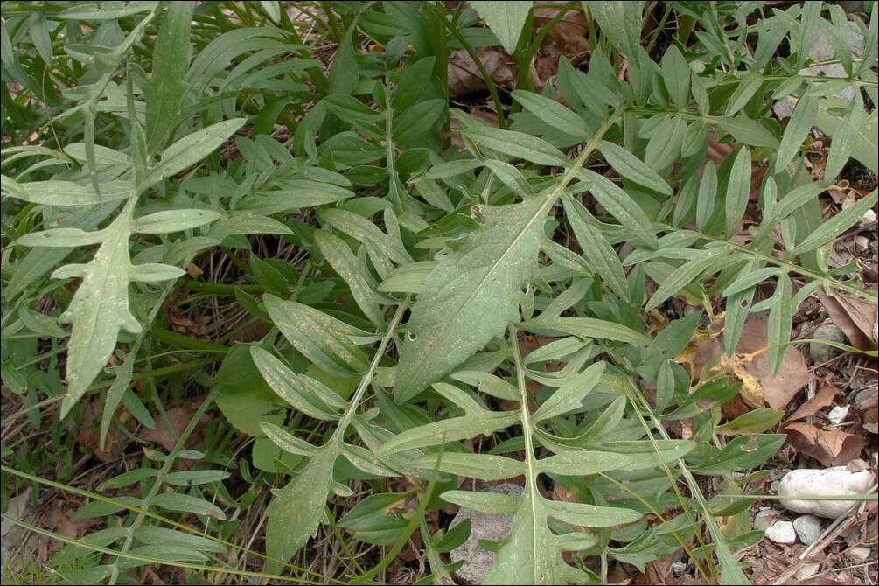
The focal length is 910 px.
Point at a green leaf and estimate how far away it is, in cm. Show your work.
Position in the image: (471, 295)
Opposite edges: (395, 400), (538, 198)
Size in pixels = √((538 − 395)² + (400 − 198)²) = 247 px
Real size ≈ 11.9 cm
Depth = focal length × real size ÷ size in pixels = 910 × 11.9 ÷ 247 = 43.8 cm
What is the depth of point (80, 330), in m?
0.403
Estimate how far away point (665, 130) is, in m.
0.492
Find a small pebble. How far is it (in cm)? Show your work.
Position in the image: (823, 489)
Opposite edges: (776, 494), (872, 482)
Size in pixels = √((872 − 776)² + (494 − 482)²) = 97 px
Real size ≈ 5.5 cm
Depth = focal length × real size ÷ size in pixels = 910 × 5.5 ÷ 97 = 51.6 cm
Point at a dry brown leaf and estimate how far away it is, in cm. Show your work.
Position in the image: (759, 366)
Opposite edges: (706, 340), (801, 388)
Size in pixels = √((801 − 706)² + (388 − 340)²) = 106 px
Real size ≈ 6.6 cm
Depth = focal length × real size ÷ size in pixels = 910 × 6.6 ÷ 106 = 56.7 cm
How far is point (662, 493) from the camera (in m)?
0.487
